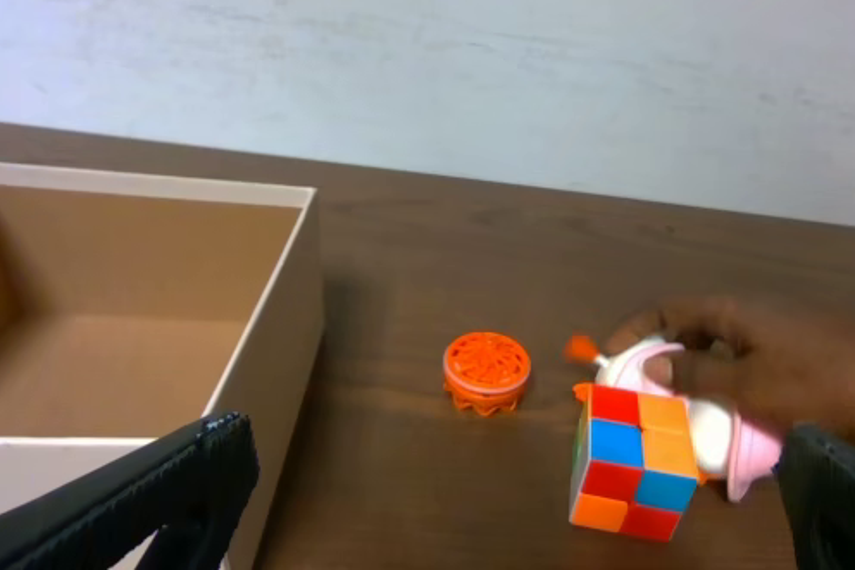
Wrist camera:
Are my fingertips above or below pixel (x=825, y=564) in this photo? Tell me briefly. In the photo, the fingertips are above pixel (x=825, y=564).
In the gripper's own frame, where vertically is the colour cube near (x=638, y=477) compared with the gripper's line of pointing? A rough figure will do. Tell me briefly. 12 cm down in the wrist view.
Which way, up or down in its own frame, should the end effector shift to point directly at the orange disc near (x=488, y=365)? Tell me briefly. Move the gripper down.
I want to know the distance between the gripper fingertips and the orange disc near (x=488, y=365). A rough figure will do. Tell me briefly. That's about 24 cm.
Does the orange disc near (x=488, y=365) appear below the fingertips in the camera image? No.
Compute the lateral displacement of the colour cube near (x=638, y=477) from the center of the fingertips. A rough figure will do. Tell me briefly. Maybe 5 cm to the right.
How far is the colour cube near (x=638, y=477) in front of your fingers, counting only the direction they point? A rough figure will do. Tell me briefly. Approximately 11 cm.
